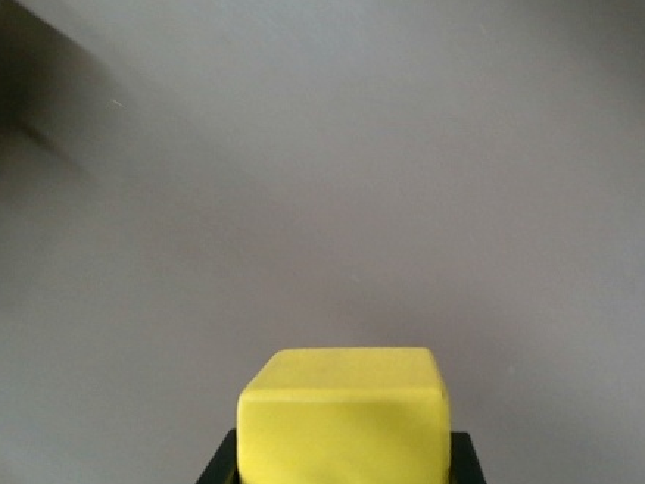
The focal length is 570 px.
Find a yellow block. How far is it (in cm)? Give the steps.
Location: (343, 428)
Opposite edges: (239, 471), (448, 471)
Apparent size = 448 - 239 = 209 px
True size: about 4.8 cm
Distance = focal length * true size / apparent size = 570 * 4.8 / 209 = 13.1 cm
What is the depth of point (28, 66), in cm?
53.0
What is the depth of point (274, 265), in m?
0.546
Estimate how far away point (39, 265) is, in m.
0.558
